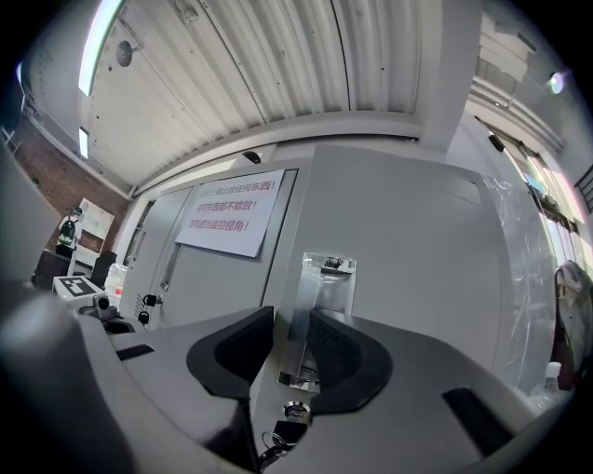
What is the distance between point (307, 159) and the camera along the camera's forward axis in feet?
0.73

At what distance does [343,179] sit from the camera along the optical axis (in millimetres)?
151

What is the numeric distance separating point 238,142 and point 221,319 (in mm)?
1437

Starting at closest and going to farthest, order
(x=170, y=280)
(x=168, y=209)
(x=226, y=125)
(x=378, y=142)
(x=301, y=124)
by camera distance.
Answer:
(x=170, y=280) < (x=168, y=209) < (x=378, y=142) < (x=301, y=124) < (x=226, y=125)

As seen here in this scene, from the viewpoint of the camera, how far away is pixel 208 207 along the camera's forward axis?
248 millimetres

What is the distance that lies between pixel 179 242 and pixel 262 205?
0.20m

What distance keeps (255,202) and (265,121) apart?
1304 millimetres

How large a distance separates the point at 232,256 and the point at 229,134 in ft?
5.28

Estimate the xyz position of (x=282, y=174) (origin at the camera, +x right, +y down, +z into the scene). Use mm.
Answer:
(-23, -102, 218)

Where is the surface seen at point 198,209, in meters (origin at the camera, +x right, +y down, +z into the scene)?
(-0.204, -0.057, 0.257)

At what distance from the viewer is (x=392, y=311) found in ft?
0.37

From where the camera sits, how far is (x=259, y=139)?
3.396 ft

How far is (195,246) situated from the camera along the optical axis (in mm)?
217

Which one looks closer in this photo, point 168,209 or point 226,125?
point 168,209

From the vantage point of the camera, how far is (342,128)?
2.728 feet

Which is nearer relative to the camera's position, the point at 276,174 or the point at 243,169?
the point at 276,174

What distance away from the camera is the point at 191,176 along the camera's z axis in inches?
57.37
